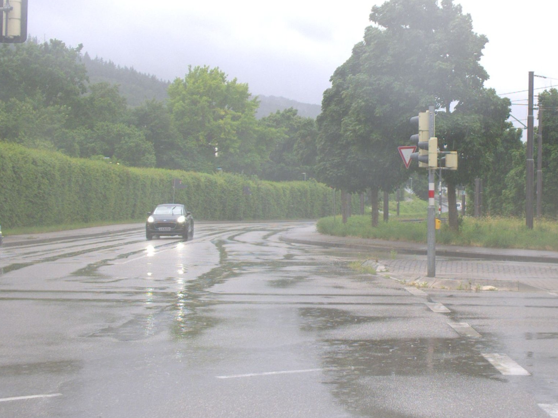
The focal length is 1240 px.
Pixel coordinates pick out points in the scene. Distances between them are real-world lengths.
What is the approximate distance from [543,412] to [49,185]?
5590 cm

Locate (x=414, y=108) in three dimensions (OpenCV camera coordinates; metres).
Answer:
(4.98, -3.68, 45.65)

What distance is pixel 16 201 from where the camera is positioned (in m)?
56.2

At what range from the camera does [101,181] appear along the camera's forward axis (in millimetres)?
75766

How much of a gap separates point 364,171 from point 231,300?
35111 millimetres

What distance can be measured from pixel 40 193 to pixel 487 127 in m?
27.1

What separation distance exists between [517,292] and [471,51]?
895 inches

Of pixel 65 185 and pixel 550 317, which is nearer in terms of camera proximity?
pixel 550 317

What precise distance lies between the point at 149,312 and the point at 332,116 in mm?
39293

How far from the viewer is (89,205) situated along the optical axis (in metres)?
73.7

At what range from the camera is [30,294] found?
1941cm

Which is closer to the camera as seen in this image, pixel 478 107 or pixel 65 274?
pixel 65 274

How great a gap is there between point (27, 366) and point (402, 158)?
33.0 metres

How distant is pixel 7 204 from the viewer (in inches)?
2158

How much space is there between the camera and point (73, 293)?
19.6 meters

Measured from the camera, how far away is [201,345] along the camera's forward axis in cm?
1286

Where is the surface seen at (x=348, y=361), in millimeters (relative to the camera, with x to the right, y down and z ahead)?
(656, 1432, 11755)

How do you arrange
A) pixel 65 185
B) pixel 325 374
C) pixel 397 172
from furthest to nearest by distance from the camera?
1. pixel 65 185
2. pixel 397 172
3. pixel 325 374

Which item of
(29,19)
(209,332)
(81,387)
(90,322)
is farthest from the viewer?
(29,19)

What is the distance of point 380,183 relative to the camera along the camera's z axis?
5410cm

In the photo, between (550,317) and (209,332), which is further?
(550,317)

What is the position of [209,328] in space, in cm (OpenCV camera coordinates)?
(-80, 136, 1433)

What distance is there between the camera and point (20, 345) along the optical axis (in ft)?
42.6
